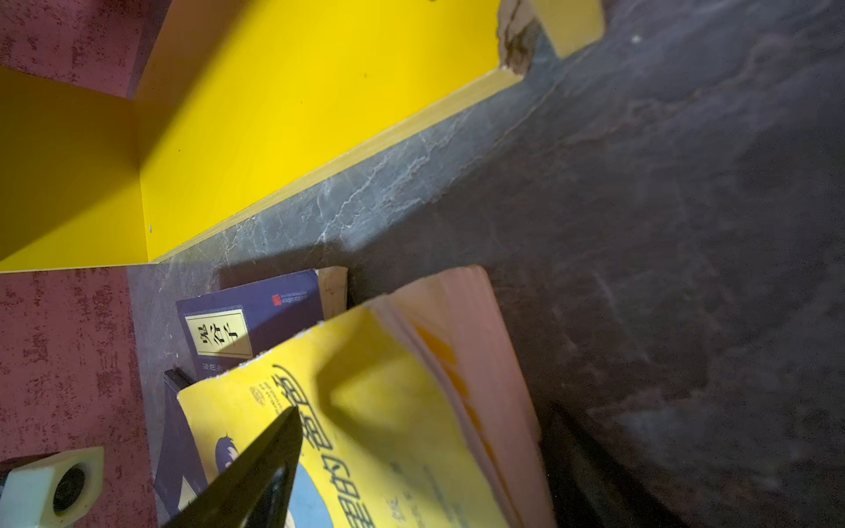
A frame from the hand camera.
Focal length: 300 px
### Give me the side offset to the navy book at (236, 321), measured from the fingertips. I need it in cm. Tell me briefly.
Just about 11.2 centimeters to the left.

### Which way and how far, on each of its three axes, should the hand travel to reach the yellow book at (400, 474) in cm? Answer in a sentence.
The fingertips need to go 0.4 centimeters to the left, 1.1 centimeters down and 0.7 centimeters back.

